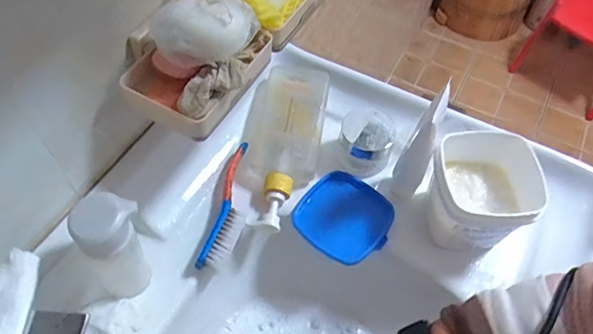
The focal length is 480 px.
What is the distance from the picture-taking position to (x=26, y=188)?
0.396m

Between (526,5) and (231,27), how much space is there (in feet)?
5.392

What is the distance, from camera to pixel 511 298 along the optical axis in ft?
1.095

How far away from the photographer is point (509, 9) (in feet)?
5.625

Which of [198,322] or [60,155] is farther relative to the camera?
[198,322]

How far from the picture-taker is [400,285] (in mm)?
524

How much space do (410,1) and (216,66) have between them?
52.85 inches

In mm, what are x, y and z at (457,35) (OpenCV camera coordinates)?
(607, -497, 1822)

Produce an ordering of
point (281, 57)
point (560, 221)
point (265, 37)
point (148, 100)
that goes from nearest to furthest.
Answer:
point (148, 100), point (265, 37), point (560, 221), point (281, 57)

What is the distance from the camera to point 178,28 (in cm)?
37.9

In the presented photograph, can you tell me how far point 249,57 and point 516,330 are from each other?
1.009 ft

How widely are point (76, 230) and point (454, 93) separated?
163.0 cm

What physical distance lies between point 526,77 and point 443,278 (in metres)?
1.579

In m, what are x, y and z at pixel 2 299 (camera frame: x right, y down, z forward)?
(-0.175, 0.079, 0.287)

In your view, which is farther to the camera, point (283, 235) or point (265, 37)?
point (283, 235)

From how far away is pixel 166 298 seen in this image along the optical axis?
47.2cm

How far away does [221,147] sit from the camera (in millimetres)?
562

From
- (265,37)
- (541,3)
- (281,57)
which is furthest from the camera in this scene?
(541,3)

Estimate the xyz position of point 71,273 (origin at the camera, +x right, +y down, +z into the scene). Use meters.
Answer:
(-0.210, 0.100, 0.450)

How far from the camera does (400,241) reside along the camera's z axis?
0.522 metres

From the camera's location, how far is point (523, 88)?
172.2cm

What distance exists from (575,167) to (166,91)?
444 mm

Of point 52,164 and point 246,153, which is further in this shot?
point 246,153
